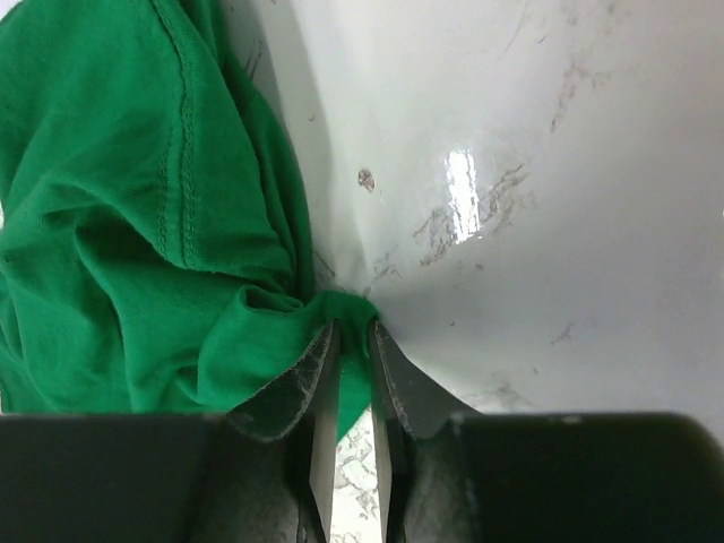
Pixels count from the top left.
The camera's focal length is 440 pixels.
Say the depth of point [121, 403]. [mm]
210 mm
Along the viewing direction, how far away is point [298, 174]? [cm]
14.7 cm
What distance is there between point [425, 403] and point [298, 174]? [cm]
9.3 cm
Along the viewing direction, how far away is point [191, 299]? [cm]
13.6 cm
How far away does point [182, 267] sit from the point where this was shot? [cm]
12.7 cm
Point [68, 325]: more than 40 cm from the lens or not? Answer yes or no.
no
